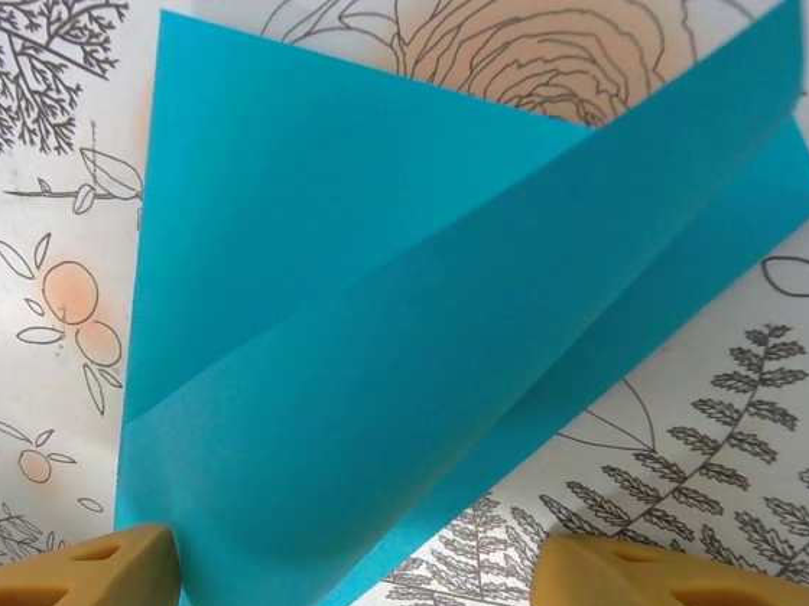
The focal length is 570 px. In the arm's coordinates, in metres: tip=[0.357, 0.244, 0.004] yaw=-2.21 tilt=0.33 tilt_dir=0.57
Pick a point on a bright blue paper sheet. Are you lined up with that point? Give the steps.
Bright blue paper sheet: at (397, 273)
Where the gripper would land: (369, 552)
Error right in the image ≈ 0.004 m
Error up in the image ≈ 0.047 m
Image right, in the arm's axes = (cos(yaw), sin(yaw)) = (cos(-2.21), sin(-2.21)) = (-0.597, -0.803)
Image up, in the arm's axes = (-sin(yaw), cos(yaw)) = (0.803, -0.597)
Move = error right · image right + error up · image up = 0.004 · (-0.597, -0.803) + 0.047 · (0.803, -0.597) = (0.035, -0.031) m
New position = tip + move = (0.357, 0.244) + (0.035, -0.031) = (0.392, 0.213) m
Distance to move = √(0.035² + (-0.031)²) = 0.047 m
Lined up (within 0.02 m)? 0.047 ≥ 0.02, so no
